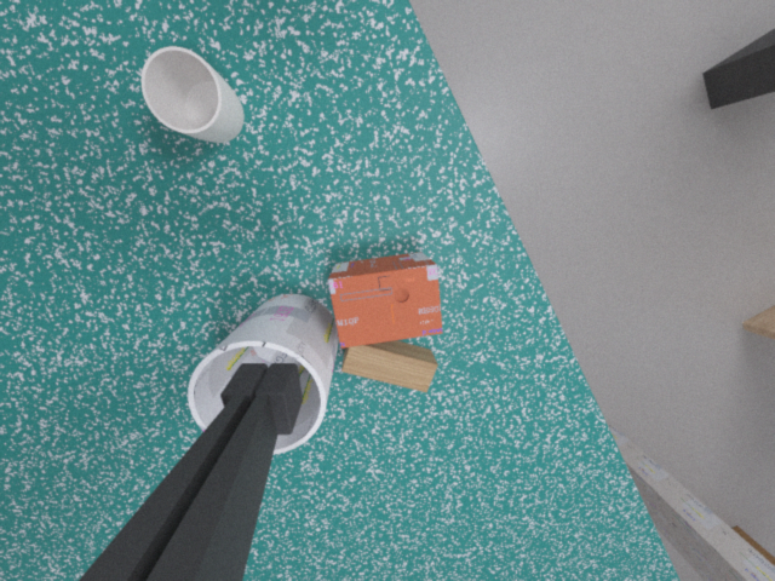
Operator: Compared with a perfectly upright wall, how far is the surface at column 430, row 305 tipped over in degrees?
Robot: roughly 90 degrees
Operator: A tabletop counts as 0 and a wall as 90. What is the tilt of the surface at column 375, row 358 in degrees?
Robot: roughly 0 degrees
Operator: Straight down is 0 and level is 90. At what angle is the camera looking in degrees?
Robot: roughly 17 degrees
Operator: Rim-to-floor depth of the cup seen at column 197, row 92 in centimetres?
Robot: roughly 3.9 centimetres
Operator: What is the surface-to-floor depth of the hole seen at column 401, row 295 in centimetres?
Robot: roughly 0.3 centimetres
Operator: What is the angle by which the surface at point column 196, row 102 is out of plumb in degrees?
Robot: roughly 90 degrees
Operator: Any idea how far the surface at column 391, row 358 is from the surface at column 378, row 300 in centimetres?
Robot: roughly 7.2 centimetres
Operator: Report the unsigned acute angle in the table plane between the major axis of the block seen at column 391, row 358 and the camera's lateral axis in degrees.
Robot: roughly 18 degrees
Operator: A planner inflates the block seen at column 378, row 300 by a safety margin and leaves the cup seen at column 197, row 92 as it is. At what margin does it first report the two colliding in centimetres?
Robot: roughly 12.2 centimetres
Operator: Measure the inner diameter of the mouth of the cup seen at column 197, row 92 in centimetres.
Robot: roughly 4.3 centimetres
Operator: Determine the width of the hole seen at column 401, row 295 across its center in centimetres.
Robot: roughly 1.1 centimetres
